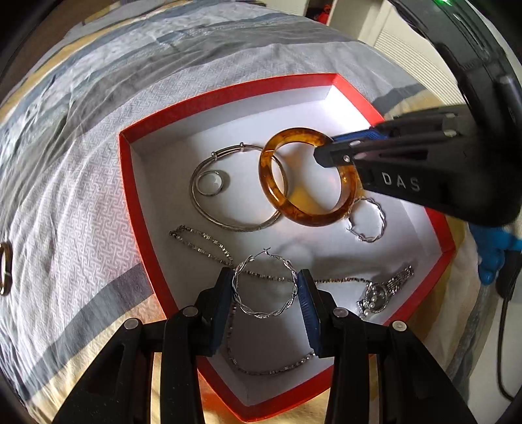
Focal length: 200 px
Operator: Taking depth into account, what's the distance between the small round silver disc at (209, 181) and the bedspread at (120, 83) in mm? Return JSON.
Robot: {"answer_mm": 241}
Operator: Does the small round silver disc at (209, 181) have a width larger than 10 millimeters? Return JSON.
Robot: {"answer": true}
